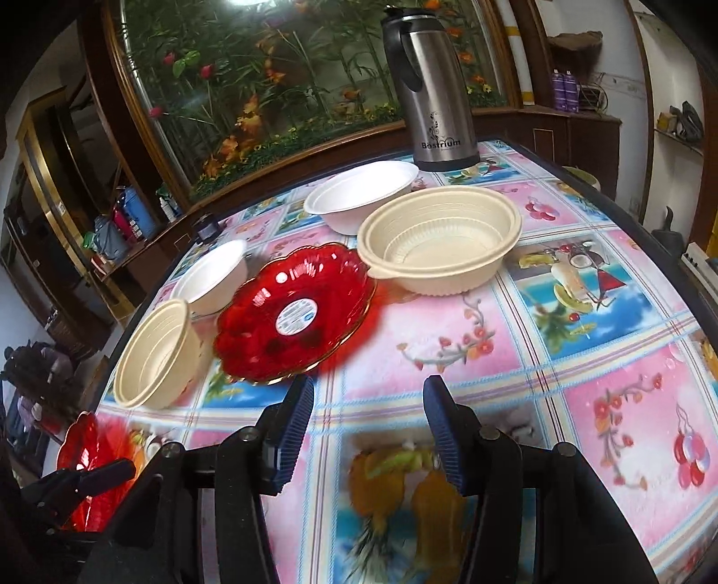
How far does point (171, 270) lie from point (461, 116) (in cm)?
67.8

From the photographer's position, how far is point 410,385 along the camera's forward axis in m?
0.18

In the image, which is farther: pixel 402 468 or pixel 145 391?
pixel 145 391

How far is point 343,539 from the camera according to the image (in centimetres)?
11.4

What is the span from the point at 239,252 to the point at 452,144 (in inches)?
14.53

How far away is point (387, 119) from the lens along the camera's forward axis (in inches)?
40.82

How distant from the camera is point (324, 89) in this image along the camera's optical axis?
37.65 inches

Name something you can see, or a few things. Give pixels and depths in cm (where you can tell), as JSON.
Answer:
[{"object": "flowered tablecloth", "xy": [606, 360]}, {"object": "red scalloped plate", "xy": [294, 312], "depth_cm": 26.2}, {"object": "steel thermos jug", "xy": [431, 90], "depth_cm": 32.2}]

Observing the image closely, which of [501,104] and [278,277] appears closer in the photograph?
[278,277]

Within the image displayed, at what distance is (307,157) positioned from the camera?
1.11 meters

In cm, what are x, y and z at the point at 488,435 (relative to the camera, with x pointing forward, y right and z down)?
(7.3, 3.7, 3.9)

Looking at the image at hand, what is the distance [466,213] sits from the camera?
10.33 inches

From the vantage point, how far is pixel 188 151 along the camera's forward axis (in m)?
1.08

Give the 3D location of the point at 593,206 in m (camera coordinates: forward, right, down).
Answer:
(0.246, 0.291, -0.131)

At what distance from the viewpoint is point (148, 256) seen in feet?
4.05

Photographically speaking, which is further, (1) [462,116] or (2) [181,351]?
(1) [462,116]

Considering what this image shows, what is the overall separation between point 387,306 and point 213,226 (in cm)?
51.7

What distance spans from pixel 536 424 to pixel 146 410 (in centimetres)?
37.7
